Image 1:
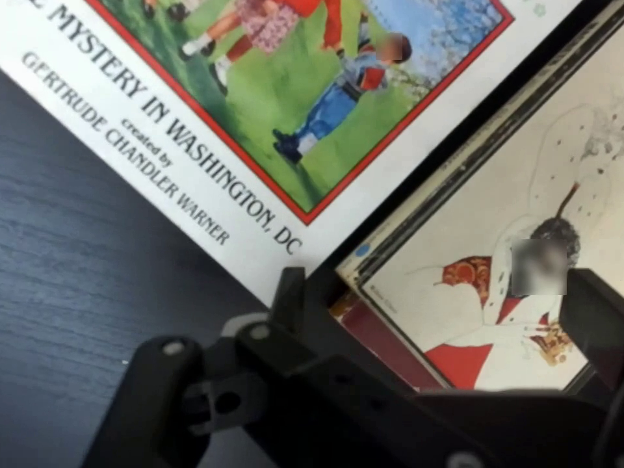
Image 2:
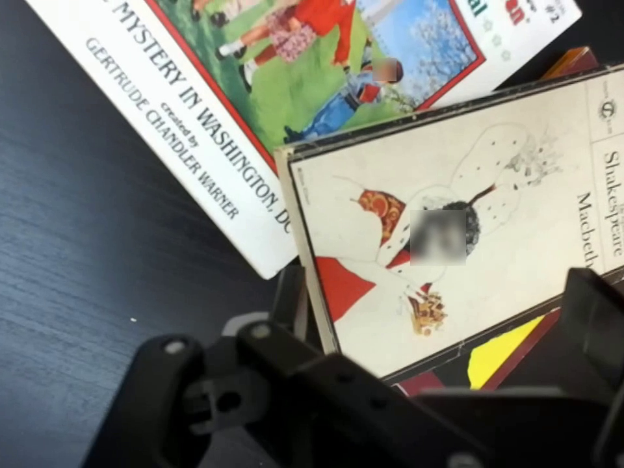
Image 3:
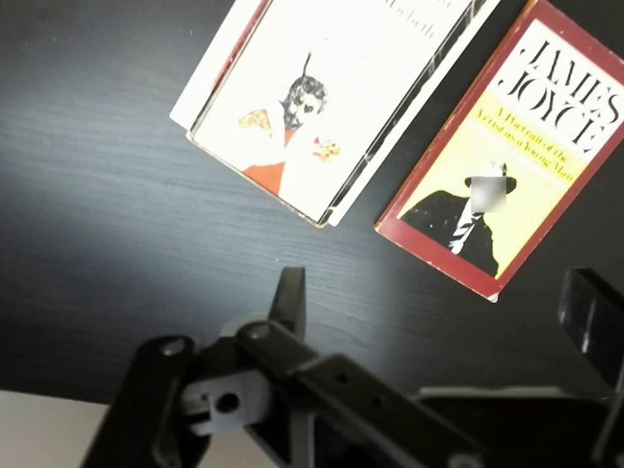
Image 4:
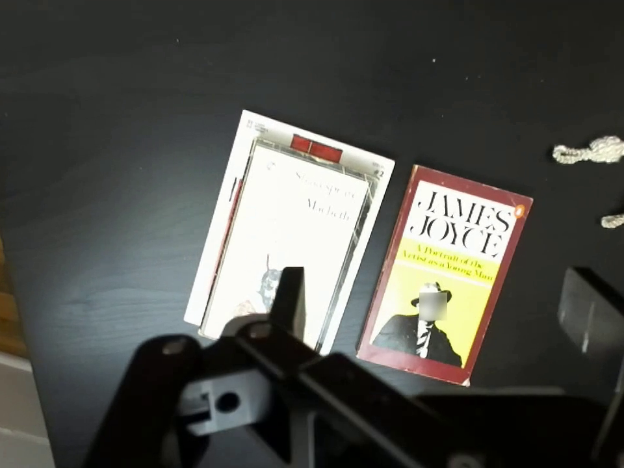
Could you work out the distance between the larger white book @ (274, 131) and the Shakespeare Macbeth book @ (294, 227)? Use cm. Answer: approx. 8.5 cm
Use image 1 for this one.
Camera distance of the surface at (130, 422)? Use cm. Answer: approx. 8.7 cm
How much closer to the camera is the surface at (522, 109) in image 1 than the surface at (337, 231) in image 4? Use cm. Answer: 24.7 cm
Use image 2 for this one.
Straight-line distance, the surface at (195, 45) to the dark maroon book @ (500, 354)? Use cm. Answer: approx. 20.6 cm
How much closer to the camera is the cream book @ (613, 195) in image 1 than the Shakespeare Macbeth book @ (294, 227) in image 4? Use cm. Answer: 23.7 cm
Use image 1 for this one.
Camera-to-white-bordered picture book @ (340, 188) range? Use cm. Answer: approx. 16.8 cm
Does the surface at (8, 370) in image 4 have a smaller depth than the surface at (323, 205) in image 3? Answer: no
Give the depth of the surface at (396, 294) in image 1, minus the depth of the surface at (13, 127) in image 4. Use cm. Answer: -25.9 cm
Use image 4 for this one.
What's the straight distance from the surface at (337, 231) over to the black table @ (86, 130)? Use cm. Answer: approx. 23.0 cm
